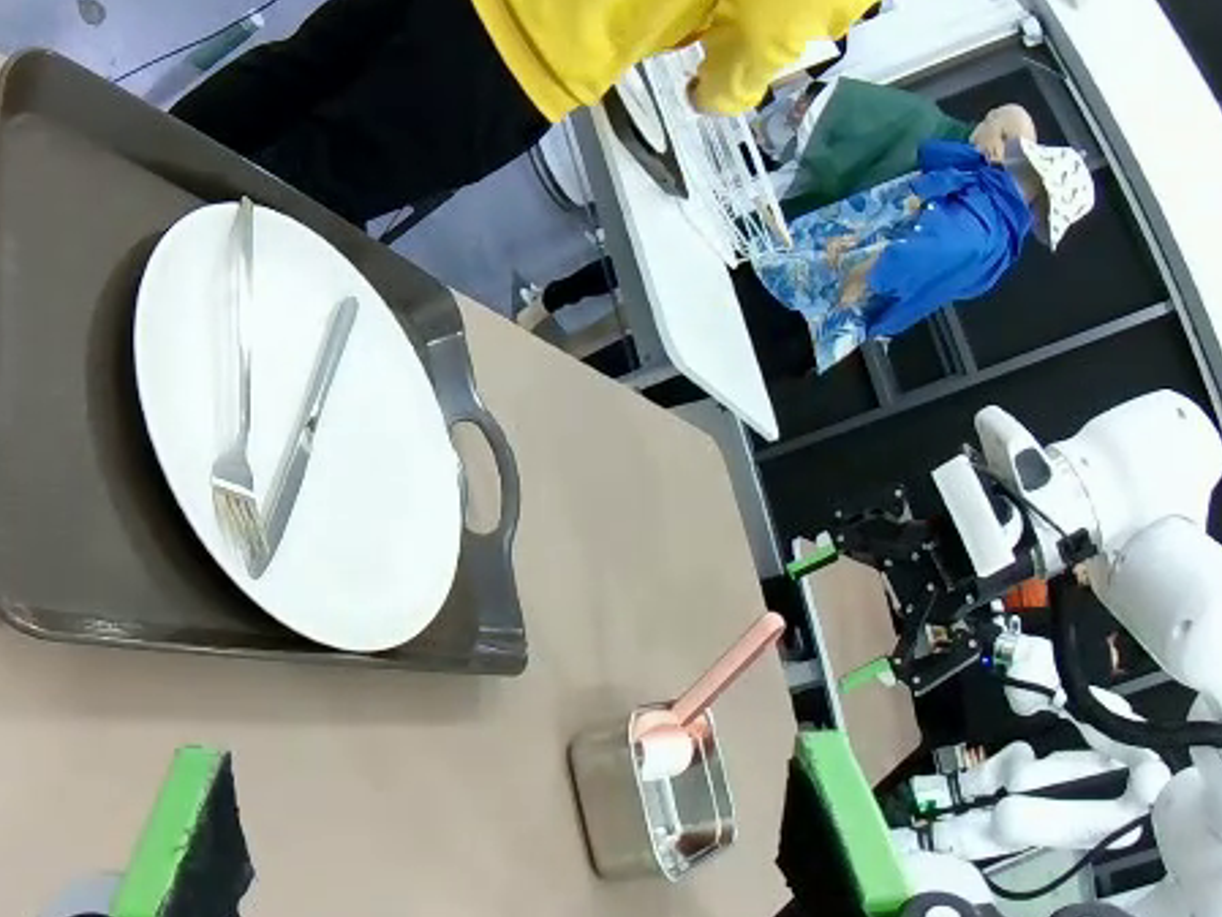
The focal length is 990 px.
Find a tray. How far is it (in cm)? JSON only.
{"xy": [85, 556], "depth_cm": 38.5}
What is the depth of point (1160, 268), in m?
3.56
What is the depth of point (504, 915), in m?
0.55
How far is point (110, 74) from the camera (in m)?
1.79
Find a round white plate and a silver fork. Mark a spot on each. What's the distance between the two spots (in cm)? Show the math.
Round white plate: pixel (366, 564), depth: about 53.1 cm
Silver fork: pixel (232, 474), depth: about 46.2 cm
Difference in the image plane: about 7.3 cm
Depth difference = 53.1 - 46.2 = 6.9 cm
Distance = sqrt(difference in the image plane^2 + depth difference^2) = sqrt(7.3^2 + 6.9^2) = 10.0 cm
